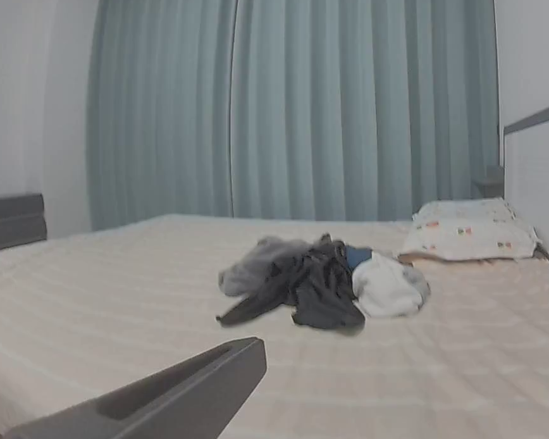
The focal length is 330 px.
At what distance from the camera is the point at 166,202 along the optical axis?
2617 millimetres

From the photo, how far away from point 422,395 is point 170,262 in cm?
95.0

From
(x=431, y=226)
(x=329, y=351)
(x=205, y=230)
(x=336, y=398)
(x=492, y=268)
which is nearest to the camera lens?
(x=336, y=398)

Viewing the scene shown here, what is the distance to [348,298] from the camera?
0.714 meters

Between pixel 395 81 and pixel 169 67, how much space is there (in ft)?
5.616

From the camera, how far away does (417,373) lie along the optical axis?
43.9 centimetres

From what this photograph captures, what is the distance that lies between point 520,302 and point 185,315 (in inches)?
28.79

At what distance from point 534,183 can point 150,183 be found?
2.582m

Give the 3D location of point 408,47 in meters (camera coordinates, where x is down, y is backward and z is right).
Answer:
(-1.005, -1.624, 0.719)

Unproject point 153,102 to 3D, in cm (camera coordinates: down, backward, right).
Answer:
(-85.5, -254.0, -98.0)

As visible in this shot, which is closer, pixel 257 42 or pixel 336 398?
pixel 336 398

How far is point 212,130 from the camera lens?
7.578 feet

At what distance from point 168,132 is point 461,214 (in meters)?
2.156

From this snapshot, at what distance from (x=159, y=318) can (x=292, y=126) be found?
155.0cm

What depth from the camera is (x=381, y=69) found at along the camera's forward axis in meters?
1.719

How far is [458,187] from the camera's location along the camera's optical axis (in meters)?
1.698

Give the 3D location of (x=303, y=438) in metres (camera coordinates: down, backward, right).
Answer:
(0.263, -0.370, 0.016)

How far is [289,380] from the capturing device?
1.614 feet

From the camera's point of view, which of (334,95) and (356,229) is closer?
(356,229)

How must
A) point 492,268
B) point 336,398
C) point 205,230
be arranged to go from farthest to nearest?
point 205,230
point 492,268
point 336,398

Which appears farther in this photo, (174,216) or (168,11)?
(168,11)

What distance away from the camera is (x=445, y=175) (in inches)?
67.32

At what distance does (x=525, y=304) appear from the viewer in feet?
1.756
